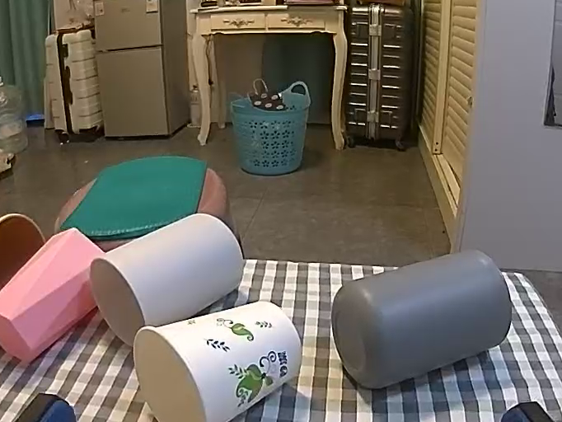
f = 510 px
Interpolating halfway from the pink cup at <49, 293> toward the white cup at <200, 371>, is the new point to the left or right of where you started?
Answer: right
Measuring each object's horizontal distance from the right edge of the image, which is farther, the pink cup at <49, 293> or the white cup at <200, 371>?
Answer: the pink cup
